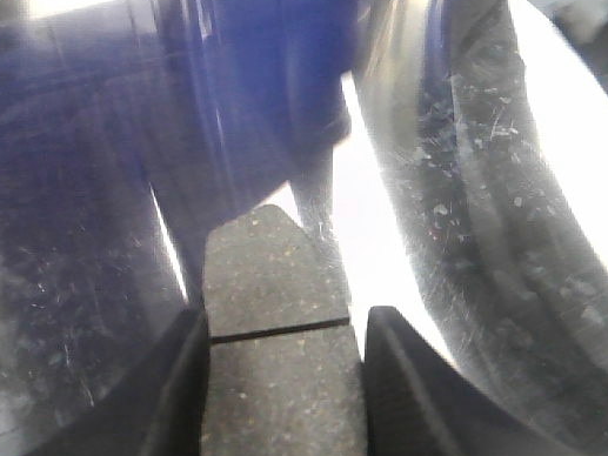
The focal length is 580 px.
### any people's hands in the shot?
No, none visible.

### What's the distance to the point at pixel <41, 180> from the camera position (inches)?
15

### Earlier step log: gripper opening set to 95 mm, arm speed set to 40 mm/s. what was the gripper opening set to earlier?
95 mm

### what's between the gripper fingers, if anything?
A grey speckled piece with a dark line across it.

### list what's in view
Two dark gripper fingers, a grey speckled piece with a dark line across it, and a shiny surface with dark, blue and bright white patches.

